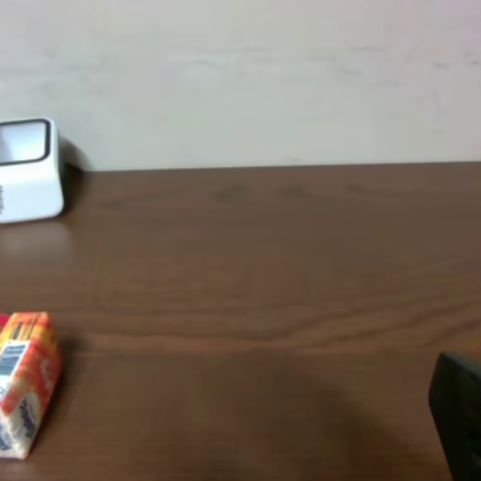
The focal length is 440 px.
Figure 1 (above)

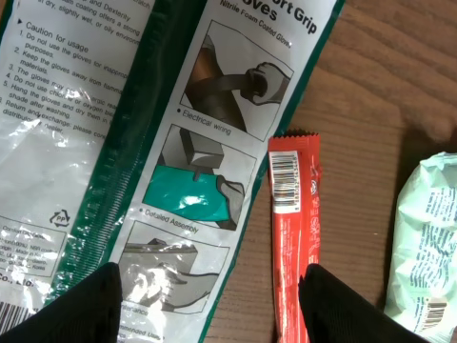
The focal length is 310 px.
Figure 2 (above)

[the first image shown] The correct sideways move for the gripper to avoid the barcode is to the right.
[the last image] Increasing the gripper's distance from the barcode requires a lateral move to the left.
